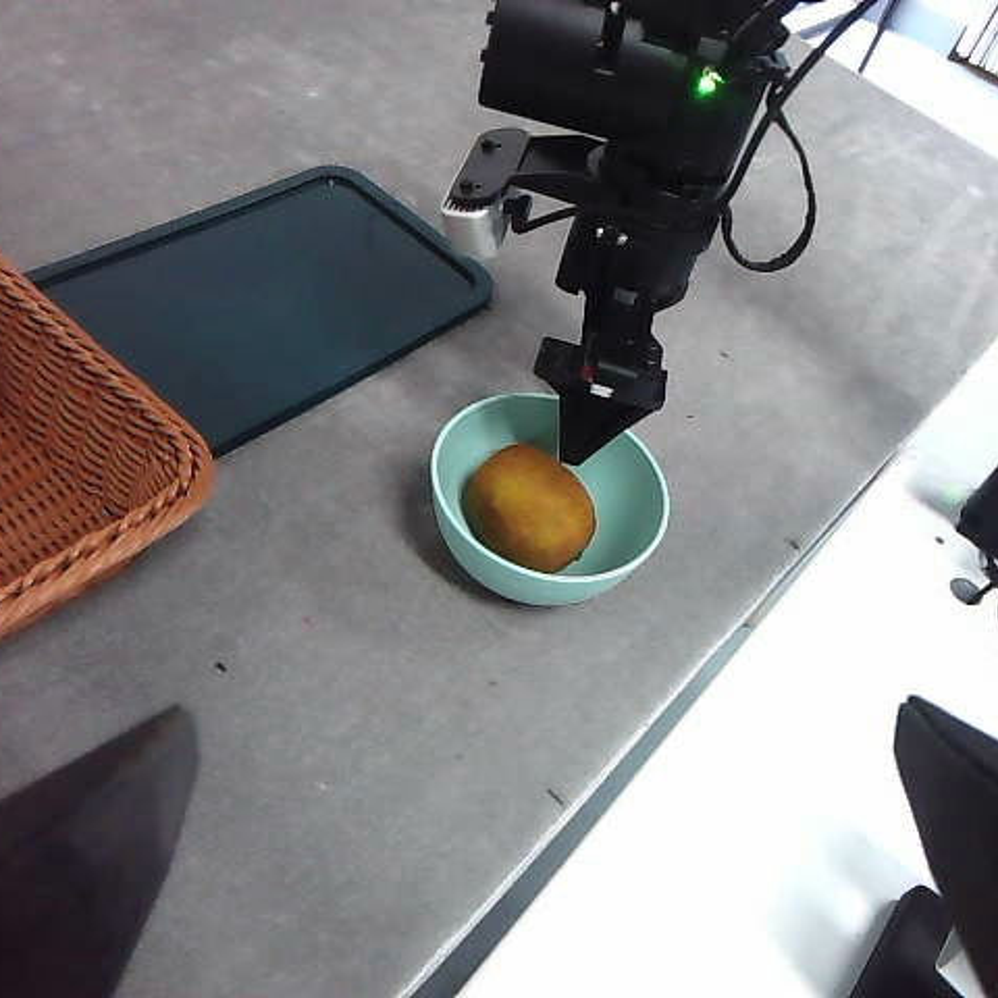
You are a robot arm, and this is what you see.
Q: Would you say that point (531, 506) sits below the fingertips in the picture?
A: No.
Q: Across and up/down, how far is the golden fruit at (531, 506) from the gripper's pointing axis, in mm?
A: Move 10 millimeters left and 92 millimeters down.
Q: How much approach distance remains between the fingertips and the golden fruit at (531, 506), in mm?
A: Around 323 millimeters.
